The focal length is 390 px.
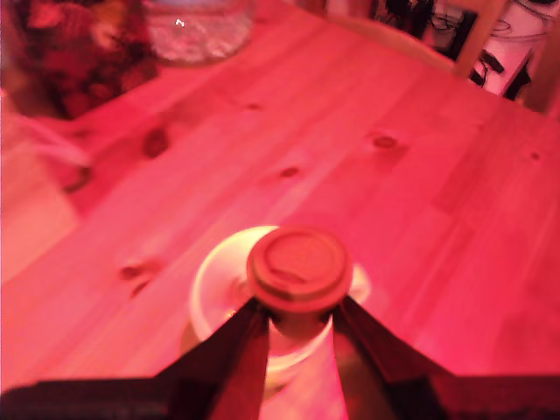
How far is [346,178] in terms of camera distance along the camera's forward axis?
0.377m

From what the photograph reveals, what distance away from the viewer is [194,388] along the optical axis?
6.0 cm

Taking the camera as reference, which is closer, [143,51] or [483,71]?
[143,51]

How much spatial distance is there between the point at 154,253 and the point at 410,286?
0.681 ft

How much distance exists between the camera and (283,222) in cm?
34.4

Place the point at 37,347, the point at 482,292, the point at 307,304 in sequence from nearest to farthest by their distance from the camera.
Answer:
the point at 307,304
the point at 37,347
the point at 482,292

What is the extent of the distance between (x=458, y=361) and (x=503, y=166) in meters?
0.213

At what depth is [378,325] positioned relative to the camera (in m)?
0.097

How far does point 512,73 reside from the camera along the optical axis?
1192mm

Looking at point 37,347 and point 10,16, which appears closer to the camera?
point 37,347

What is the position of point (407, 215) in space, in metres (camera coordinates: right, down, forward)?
(0.112, 0.002, 0.356)

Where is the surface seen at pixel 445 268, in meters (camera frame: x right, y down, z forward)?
(0.135, 0.045, 0.327)

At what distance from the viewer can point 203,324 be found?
0.211 metres

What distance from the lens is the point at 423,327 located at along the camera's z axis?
297mm

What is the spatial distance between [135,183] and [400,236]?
241mm

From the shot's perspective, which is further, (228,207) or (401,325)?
(228,207)

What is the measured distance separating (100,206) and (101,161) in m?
0.054

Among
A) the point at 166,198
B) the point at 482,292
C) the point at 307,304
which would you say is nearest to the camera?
the point at 307,304

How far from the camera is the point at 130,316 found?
28.9 centimetres

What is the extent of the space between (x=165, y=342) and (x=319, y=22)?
451 mm

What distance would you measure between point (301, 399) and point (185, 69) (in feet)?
1.217

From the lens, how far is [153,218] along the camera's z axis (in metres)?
0.339

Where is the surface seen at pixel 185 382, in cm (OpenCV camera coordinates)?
(-1.4, 2.4, 5.7)
